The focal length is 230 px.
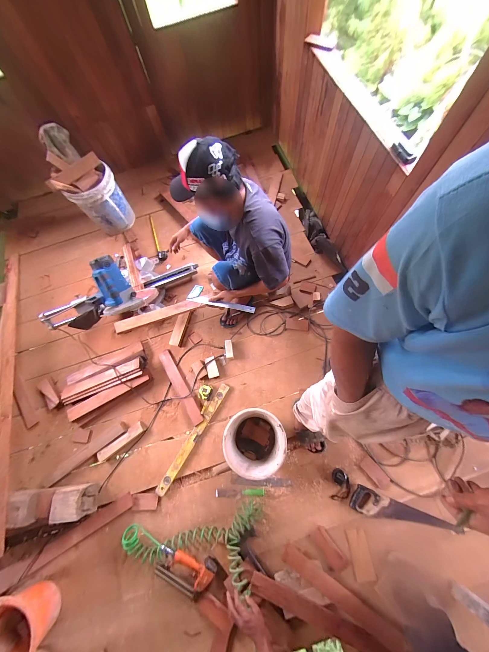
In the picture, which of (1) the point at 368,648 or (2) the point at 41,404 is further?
(2) the point at 41,404

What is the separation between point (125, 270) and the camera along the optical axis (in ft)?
4.587

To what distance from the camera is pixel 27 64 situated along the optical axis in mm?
1046

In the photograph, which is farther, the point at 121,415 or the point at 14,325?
the point at 14,325

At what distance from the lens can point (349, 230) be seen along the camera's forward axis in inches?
50.28

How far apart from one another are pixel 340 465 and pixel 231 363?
74.6 cm

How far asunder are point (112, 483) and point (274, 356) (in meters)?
1.059

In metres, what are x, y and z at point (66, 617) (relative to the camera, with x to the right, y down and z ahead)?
(-0.792, 1.299, 1.037)

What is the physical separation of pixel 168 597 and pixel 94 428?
83.7 cm

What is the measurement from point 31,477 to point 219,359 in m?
1.134

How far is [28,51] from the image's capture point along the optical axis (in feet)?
3.321

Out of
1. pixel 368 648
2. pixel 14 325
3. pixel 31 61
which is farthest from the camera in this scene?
pixel 14 325

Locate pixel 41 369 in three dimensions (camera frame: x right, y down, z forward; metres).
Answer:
(-1.159, 0.249, 1.330)

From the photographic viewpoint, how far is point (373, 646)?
905 mm

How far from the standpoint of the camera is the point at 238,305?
1.000 meters

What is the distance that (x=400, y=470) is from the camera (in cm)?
110.1

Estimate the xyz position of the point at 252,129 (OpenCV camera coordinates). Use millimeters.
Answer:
(63, -1486, 1755)

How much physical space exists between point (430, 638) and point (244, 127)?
2.627 m

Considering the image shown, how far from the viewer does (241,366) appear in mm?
1325

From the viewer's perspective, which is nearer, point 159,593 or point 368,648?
point 368,648

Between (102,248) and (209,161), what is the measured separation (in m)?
1.231

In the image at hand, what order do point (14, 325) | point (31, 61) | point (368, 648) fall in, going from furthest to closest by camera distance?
point (14, 325) > point (31, 61) > point (368, 648)

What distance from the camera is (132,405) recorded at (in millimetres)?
1281
